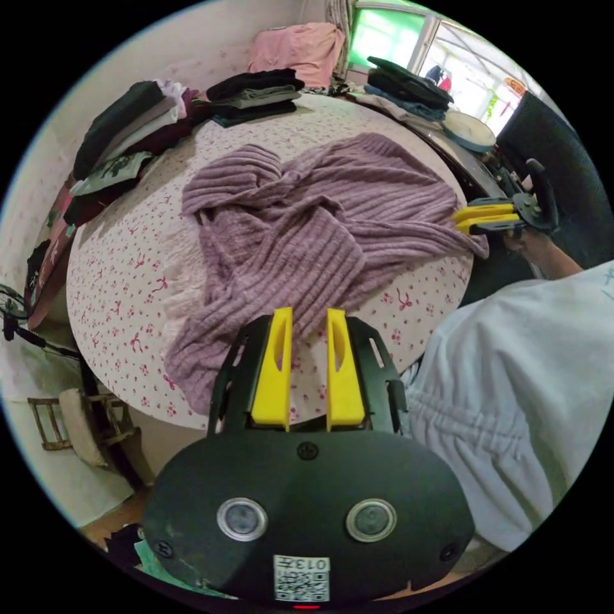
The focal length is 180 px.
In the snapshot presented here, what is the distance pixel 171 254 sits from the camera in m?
0.242

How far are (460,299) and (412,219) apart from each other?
17.4cm

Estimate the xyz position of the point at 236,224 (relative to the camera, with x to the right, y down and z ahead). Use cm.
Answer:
(-10.4, -12.7, 23.1)

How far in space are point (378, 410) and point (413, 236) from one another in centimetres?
31.2

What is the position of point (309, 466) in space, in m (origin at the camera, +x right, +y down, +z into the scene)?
(0.000, 0.045, 0.041)

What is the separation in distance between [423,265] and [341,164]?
27.9 centimetres

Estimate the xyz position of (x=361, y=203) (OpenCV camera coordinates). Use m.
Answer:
(0.094, -0.196, 0.283)

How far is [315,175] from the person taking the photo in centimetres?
29.2

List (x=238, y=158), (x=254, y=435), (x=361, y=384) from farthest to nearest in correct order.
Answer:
(x=238, y=158) > (x=361, y=384) > (x=254, y=435)

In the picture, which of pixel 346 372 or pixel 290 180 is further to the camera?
pixel 290 180

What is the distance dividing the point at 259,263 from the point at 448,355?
10.80 inches

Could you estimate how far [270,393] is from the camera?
2.74 inches

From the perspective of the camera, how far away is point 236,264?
22.5cm

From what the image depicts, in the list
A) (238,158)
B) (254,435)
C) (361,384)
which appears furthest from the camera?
(238,158)

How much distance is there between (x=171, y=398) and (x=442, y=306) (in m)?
0.452

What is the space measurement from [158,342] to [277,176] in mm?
318

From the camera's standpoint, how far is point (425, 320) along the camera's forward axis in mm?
249

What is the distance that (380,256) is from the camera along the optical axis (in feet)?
0.809

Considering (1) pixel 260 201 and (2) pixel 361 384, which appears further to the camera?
(1) pixel 260 201

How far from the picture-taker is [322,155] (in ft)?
1.037

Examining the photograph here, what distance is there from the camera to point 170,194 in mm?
281

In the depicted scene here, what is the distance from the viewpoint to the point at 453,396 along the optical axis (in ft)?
0.485

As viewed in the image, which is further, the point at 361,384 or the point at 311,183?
the point at 311,183
